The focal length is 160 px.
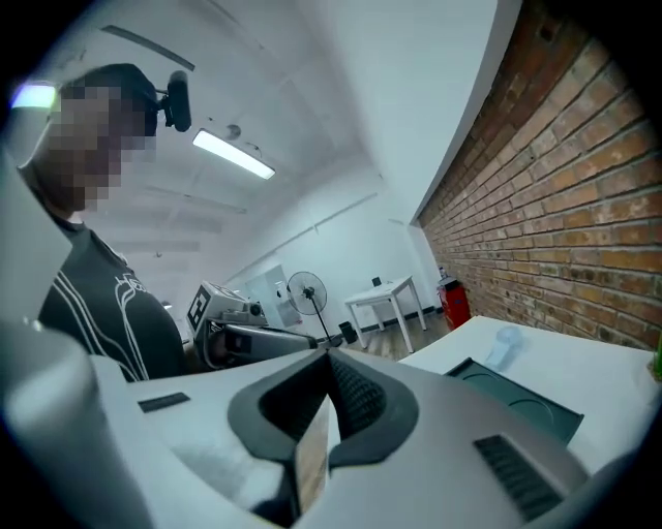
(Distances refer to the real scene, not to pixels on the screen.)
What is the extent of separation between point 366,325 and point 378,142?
103.37 inches

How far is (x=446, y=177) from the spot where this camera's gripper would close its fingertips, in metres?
1.27

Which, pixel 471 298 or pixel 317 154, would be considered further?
pixel 317 154

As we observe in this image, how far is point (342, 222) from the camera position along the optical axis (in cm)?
248.6

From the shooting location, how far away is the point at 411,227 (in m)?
2.08

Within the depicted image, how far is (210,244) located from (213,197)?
5.874 ft

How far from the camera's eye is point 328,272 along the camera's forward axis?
2.65 meters

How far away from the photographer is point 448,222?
114.0 cm

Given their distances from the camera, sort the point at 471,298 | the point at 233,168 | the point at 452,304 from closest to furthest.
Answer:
the point at 471,298 < the point at 452,304 < the point at 233,168

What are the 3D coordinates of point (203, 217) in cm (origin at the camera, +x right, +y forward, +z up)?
(-294.7, 290.9, 115.1)

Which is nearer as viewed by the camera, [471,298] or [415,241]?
[471,298]

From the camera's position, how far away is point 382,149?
143.0 cm

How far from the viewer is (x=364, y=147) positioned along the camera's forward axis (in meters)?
2.14

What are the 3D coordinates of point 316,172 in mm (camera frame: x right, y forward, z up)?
(-282, 2558, 1726)

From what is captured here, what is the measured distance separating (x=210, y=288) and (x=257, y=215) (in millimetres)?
3430

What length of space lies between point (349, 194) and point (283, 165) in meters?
1.27

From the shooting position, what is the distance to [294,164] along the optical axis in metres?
2.46

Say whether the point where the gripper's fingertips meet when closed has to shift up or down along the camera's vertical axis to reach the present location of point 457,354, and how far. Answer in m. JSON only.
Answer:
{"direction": "down", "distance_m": 0.189}

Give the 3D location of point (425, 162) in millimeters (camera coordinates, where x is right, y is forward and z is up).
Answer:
(586, 781, 654)

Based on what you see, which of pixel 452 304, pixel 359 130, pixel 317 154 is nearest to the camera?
pixel 452 304

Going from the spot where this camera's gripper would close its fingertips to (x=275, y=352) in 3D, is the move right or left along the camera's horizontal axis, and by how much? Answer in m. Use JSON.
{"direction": "left", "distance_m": 0.047}

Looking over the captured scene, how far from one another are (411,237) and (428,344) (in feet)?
4.73

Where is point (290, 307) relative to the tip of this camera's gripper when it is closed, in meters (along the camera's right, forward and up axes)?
(-0.823, 2.915, -0.749)

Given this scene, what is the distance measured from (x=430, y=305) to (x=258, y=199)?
3.82 m

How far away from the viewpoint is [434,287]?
203.2 centimetres

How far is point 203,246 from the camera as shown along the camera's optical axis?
3.71 metres

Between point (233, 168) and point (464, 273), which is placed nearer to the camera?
point (464, 273)
